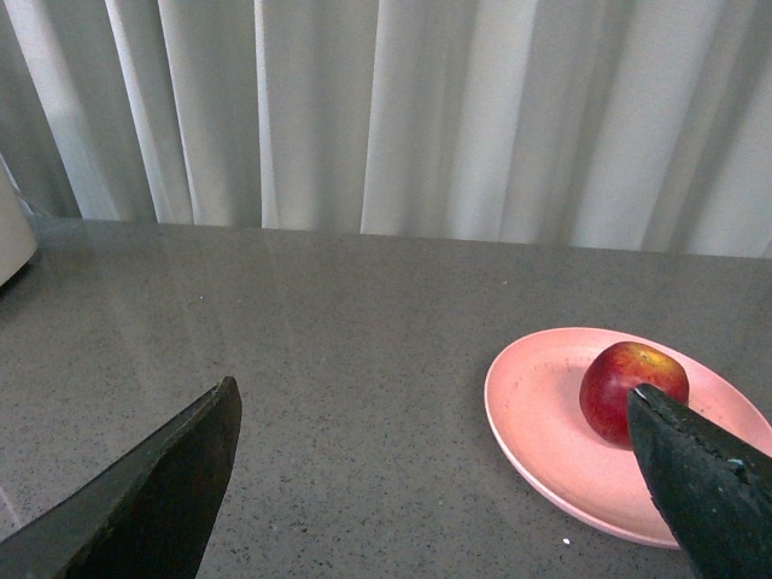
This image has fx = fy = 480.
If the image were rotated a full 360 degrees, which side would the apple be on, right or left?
Right.
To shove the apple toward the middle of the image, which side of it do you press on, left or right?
Right.
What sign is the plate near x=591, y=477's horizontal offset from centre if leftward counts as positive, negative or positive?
Negative.
